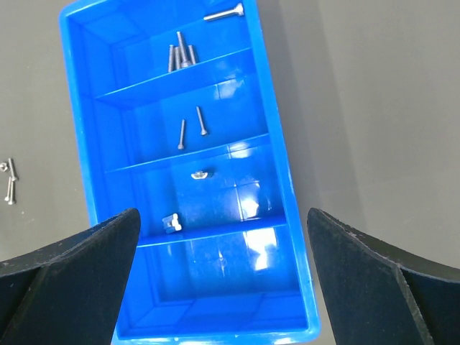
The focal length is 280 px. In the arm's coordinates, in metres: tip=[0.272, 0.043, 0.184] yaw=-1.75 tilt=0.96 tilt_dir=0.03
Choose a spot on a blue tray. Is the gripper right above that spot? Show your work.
Blue tray: pixel (226, 279)
Spot straight below the gripper: (267, 201)
Gap right in the picture ≈ -0.048 m
Gap up in the picture ≈ -0.092 m
Picture right, in the arm's axes = (cos(yaw), sin(yaw)) = (cos(-1.75), sin(-1.75)) = (-0.178, -0.984)
Picture up, in the arm's axes = (-sin(yaw), cos(yaw)) = (0.984, -0.178)
Move = gap right × picture right + gap up × picture up = -0.048 × (-0.178, -0.984) + (-0.092) × (0.984, -0.178) = (-0.082, 0.064) m
Goal = tip + move = (0.272, 0.043) + (-0.082, 0.064) = (0.190, 0.107) m
Distance to move = √((-0.082)² + 0.064²) = 0.104 m
Lined up (within 0.02 m)? 0.104 ≥ 0.02, so no
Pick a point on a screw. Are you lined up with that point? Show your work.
Screw: pixel (218, 16)
Spot straight below the gripper: (267, 201)
Gap right in the picture ≈ -0.054 m
Gap up in the picture ≈ 0.212 m
Picture right, in the arm's axes = (cos(yaw), sin(yaw)) = (cos(-1.75), sin(-1.75)) = (-0.178, -0.984)
Picture up, in the arm's axes = (-sin(yaw), cos(yaw)) = (0.984, -0.178)
Move = gap right × picture right + gap up × picture up = -0.054 × (-0.178, -0.984) + 0.212 × (0.984, -0.178) = (0.218, 0.015) m
Goal = tip + move = (0.272, 0.043) + (0.218, 0.015) = (0.490, 0.058) m
Distance to move = √(0.218² + 0.015²) = 0.219 m
Lined up (within 0.02 m)? 0.219 ≥ 0.02, so no
